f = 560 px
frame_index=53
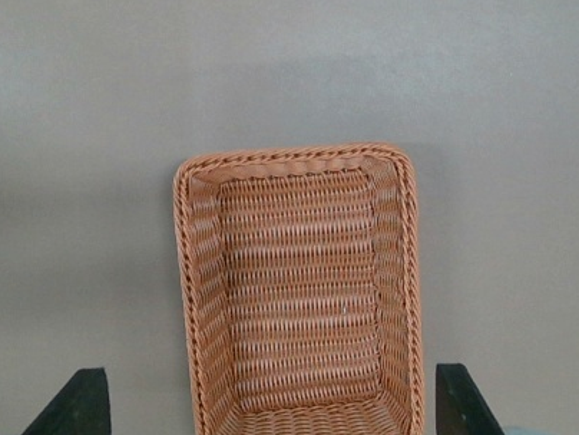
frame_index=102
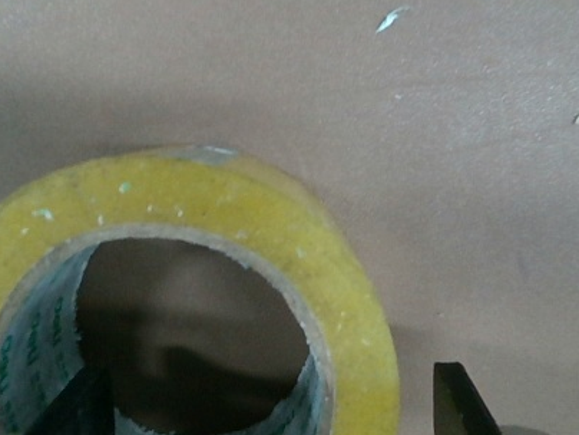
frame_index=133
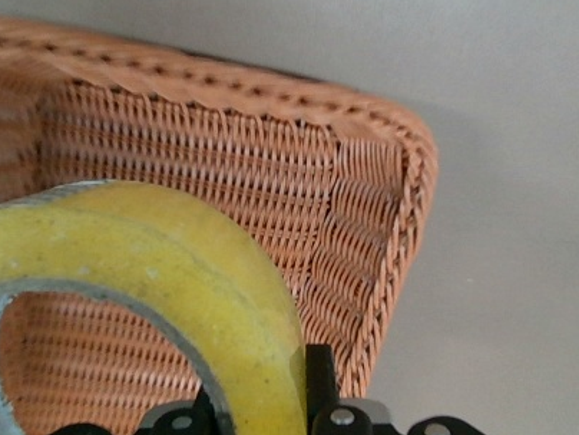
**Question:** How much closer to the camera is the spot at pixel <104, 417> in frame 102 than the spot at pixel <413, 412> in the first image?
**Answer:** 0.431 metres.

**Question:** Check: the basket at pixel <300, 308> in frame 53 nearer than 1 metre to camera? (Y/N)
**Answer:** Y.

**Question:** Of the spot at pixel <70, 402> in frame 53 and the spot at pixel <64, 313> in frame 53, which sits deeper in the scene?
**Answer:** The spot at pixel <64, 313> in frame 53.

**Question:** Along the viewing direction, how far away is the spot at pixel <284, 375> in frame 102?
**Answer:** 0.177 metres.

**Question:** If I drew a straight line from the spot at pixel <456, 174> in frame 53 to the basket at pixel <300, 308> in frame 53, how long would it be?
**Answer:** 0.232 metres.

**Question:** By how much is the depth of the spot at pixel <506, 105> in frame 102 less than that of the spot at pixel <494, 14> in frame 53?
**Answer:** 0.416 metres.

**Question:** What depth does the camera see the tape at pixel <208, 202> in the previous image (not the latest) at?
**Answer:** 0.122 metres.

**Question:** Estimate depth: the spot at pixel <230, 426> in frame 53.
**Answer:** 0.624 metres.

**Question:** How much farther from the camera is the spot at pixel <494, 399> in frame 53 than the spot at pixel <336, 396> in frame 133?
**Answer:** 0.528 metres.

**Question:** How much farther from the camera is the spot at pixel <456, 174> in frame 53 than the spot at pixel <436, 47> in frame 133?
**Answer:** 0.311 metres.

